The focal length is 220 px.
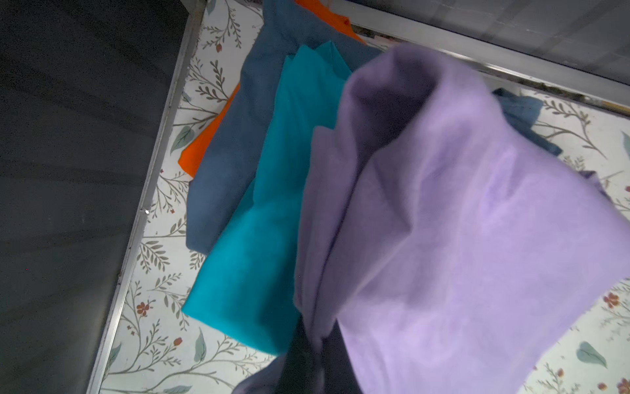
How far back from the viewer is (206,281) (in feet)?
0.468

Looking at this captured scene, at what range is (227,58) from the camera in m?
0.225

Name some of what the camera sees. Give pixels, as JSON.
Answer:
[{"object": "stacked t-shirts", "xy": [443, 222]}, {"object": "lavender t-shirt", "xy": [460, 239]}]

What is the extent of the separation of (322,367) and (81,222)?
270 mm

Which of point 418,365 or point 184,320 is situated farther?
point 184,320

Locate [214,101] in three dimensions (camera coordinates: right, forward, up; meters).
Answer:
(-0.103, 0.225, 0.091)

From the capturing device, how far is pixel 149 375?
0.226 metres

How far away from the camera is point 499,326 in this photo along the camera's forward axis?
0.357 feet

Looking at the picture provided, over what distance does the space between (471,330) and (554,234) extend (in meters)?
0.057

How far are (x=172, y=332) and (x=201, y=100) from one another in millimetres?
224

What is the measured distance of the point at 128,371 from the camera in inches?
8.91

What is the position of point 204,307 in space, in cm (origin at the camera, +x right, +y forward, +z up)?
(-7.3, 14.6, -6.9)

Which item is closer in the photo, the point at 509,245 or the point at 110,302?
the point at 509,245

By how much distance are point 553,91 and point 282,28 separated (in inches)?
11.49

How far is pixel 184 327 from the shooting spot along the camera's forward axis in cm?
22.6

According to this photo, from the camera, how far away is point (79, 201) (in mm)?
206

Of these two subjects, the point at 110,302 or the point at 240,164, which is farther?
the point at 110,302

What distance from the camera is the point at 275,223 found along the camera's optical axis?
0.146 metres
